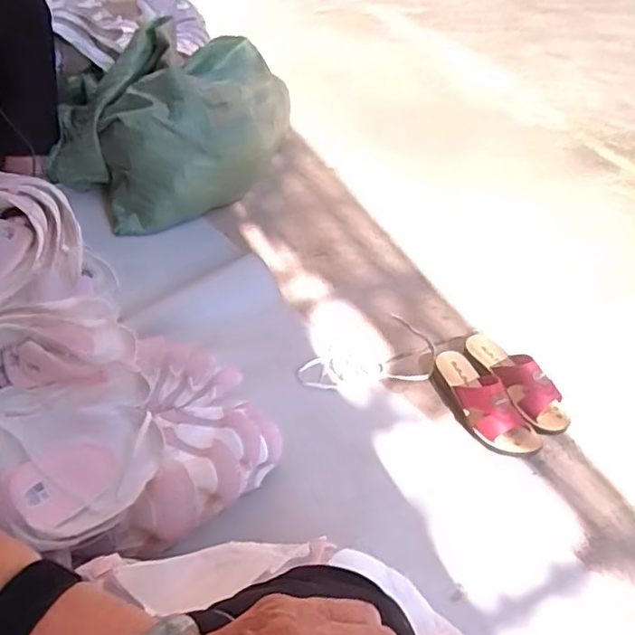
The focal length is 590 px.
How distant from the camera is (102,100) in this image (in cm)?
127.3

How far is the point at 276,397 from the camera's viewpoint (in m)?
1.017

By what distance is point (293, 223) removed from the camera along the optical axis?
1.355 meters

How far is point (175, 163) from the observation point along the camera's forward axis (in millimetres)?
1217

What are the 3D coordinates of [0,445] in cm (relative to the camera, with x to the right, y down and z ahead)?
(-36.2, 14.6, 67.5)

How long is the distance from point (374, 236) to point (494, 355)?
0.425 metres

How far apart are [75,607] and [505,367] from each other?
0.881 metres

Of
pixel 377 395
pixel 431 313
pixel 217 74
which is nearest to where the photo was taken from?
pixel 377 395

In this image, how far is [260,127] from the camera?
1.316 meters

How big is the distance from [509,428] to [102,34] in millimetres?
1253

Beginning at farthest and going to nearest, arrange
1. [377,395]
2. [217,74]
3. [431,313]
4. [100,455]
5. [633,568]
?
1. [217,74]
2. [431,313]
3. [377,395]
4. [633,568]
5. [100,455]

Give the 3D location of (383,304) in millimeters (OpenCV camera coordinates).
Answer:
(134, -26, 1188)

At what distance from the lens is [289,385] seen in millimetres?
1031

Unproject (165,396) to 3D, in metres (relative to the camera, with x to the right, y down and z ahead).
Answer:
(-0.215, 0.112, 0.838)

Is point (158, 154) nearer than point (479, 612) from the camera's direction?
No

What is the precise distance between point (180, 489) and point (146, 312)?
432 millimetres

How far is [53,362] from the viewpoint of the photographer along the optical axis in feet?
2.372

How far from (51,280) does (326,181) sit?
0.806m

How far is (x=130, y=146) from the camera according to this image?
121.2cm

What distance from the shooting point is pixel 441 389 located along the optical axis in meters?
1.017

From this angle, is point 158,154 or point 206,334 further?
point 158,154

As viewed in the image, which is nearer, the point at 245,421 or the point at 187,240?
the point at 245,421

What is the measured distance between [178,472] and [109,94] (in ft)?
2.913
